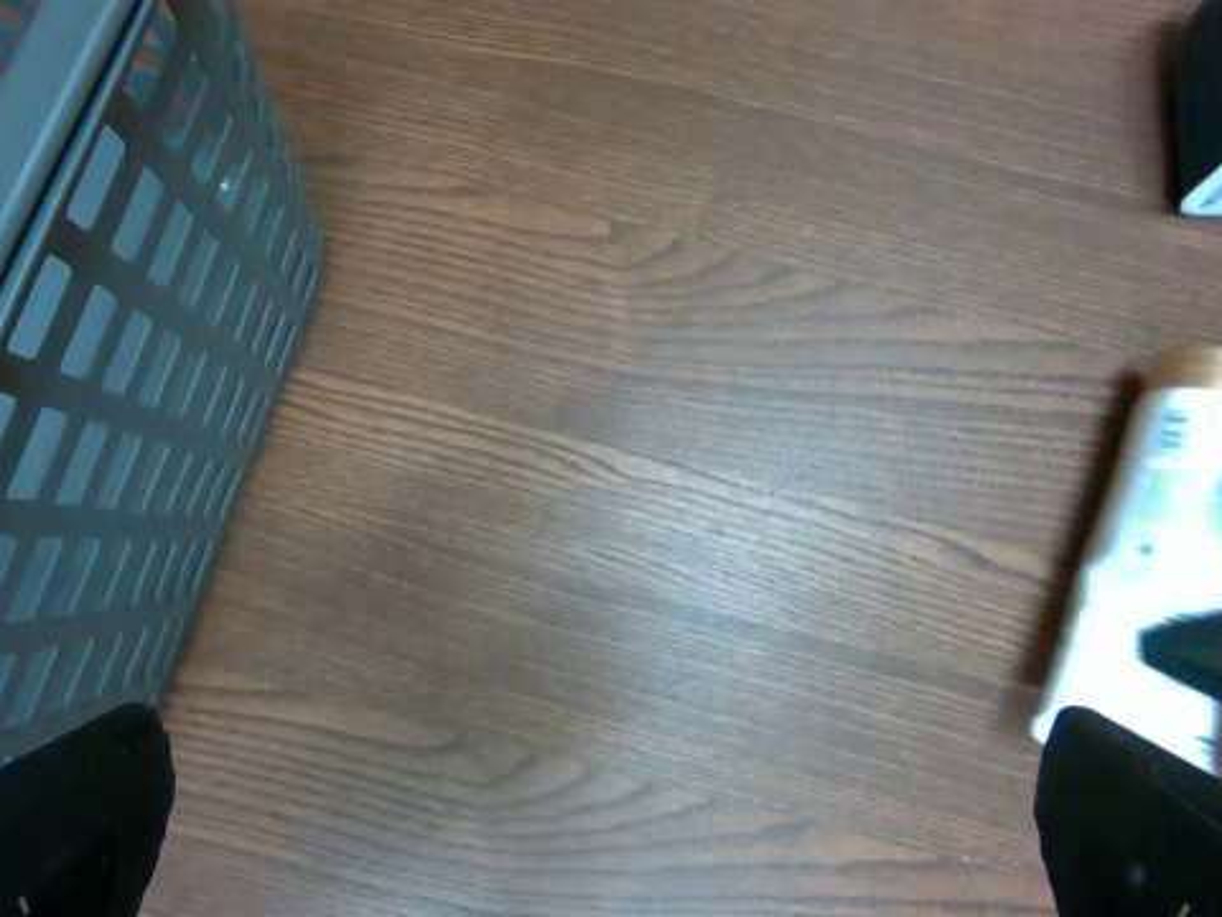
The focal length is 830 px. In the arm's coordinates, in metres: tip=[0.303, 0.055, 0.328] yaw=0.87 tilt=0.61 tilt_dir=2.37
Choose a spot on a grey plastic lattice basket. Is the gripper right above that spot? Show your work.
Grey plastic lattice basket: at (49, 225)
Going straight down, the gripper lands at: (561, 626)
Gap right in the image ≈ -0.122 m
Gap up in the image ≈ 0.101 m
Image right, in the arm's axes = (cos(yaw), sin(yaw)) = (cos(0.87), sin(0.87)) = (0.645, 0.764)
Image up, in the arm's axes = (-sin(yaw), cos(yaw)) = (-0.764, 0.645)
Move = gap right · image right + gap up · image up = -0.122 · (0.645, 0.764) + 0.101 · (-0.764, 0.645) = (-0.156, -0.028) m
New position = tip + move = (0.303, 0.055) + (-0.156, -0.028) = (0.147, 0.027) m
Length of the move = √((-0.156)² + (-0.028)²) = 0.158 m
Lined up (within 0.02 m)? 0.158 ≥ 0.02, so no
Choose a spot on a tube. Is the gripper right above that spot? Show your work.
Tube: at (1159, 571)
Going straight down, the gripper lands at: (561, 626)
Gap right in the image ≈ 0.299 m
Gap up in the image ≈ 0.029 m
Image right, in the arm's axes = (cos(yaw), sin(yaw)) = (cos(0.87), sin(0.87)) = (0.645, 0.764)
Image up, in the arm's axes = (-sin(yaw), cos(yaw)) = (-0.764, 0.645)
Move = gap right · image right + gap up · image up = 0.299 · (0.645, 0.764) + 0.029 · (-0.764, 0.645) = (0.171, 0.247) m
New position = tip + move = (0.303, 0.055) + (0.171, 0.247) = (0.474, 0.302) m
Length of the move = √(0.171² + 0.247²) = 0.300 m
Lined up (within 0.02 m)? 0.300 ≥ 0.02, so no
